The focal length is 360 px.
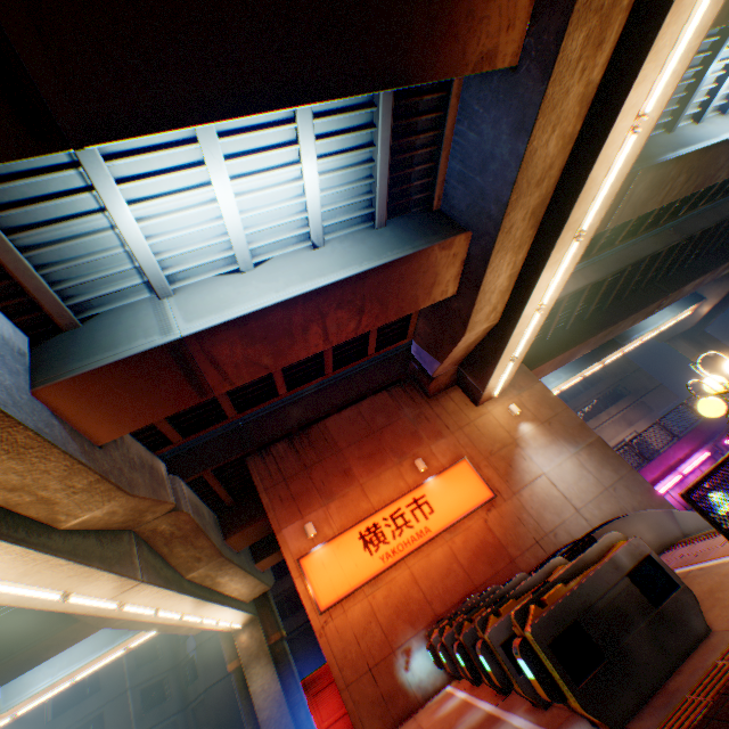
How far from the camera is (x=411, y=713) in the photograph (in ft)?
30.4

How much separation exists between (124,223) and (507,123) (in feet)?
24.0

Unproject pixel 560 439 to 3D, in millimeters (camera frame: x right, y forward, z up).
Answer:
(7618, 14133, -2893)

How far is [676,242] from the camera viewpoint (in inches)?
882

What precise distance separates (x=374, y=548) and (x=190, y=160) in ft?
36.9

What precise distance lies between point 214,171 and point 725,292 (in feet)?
136

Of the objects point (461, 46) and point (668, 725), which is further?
point (461, 46)

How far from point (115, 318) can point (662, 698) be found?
9.68m

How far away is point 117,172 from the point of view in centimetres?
604

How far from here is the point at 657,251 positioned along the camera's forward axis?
2186cm

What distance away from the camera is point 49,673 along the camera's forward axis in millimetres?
16594

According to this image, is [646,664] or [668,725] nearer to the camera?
[668,725]

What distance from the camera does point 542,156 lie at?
7391 mm

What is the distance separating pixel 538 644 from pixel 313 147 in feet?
27.4

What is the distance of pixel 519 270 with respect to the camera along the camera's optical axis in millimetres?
10148

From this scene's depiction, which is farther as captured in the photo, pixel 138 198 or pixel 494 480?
pixel 494 480

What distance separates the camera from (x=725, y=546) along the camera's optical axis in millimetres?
5863

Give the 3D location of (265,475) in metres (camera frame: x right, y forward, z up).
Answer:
(-3.56, 13.16, -4.01)

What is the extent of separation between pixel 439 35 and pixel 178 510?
13400mm

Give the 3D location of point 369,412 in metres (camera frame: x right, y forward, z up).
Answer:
(0.21, 14.77, -1.96)

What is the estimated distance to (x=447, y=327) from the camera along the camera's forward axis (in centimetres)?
1183

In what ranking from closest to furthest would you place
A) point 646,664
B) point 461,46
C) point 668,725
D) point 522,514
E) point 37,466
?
point 668,725 → point 646,664 → point 461,46 → point 37,466 → point 522,514

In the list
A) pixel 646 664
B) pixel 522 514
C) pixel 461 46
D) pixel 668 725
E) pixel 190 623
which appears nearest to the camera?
pixel 668 725
